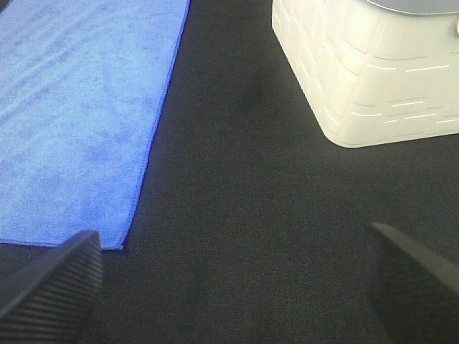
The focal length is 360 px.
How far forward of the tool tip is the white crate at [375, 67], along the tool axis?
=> 23.5 centimetres.
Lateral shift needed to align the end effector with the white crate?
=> Right 13.8 centimetres.
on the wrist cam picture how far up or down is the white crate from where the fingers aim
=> Up 3.3 centimetres.
